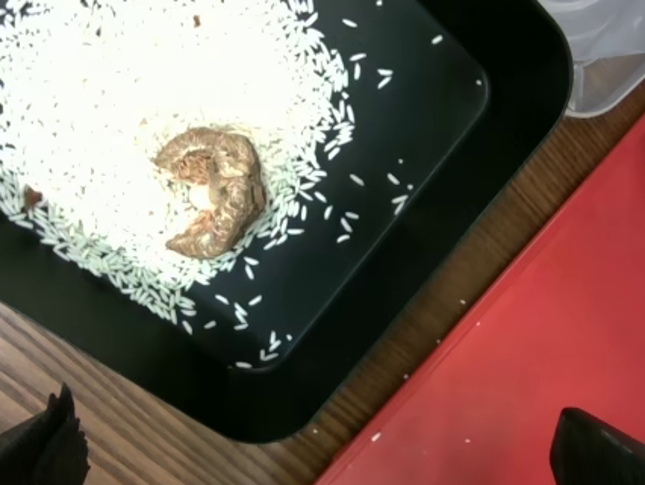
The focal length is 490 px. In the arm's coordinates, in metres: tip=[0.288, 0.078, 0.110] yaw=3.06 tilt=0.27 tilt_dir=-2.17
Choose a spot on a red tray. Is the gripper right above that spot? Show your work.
Red tray: pixel (612, 329)
Going straight down, the gripper lands at: (277, 278)
Error right in the picture ≈ 0.167 m
Error up in the picture ≈ -0.032 m
Picture right, in the arm's axes = (cos(yaw), sin(yaw)) = (cos(3.06), sin(3.06)) = (-0.997, 0.082)
Picture up, in the arm's axes = (-sin(yaw), cos(yaw)) = (-0.082, -0.997)
Move = error right * picture right + error up * picture up = 0.167 * (-0.997, 0.082) + (-0.032) * (-0.082, -0.997) = (-0.164, 0.046) m
Target = tip + move = (0.288, 0.078) + (-0.164, 0.046) = (0.124, 0.124) m
Distance to move = sqrt((-0.164)^2 + 0.046^2) = 0.170 m
Lined up (within 0.02 m)? 0.170 >= 0.02, so no
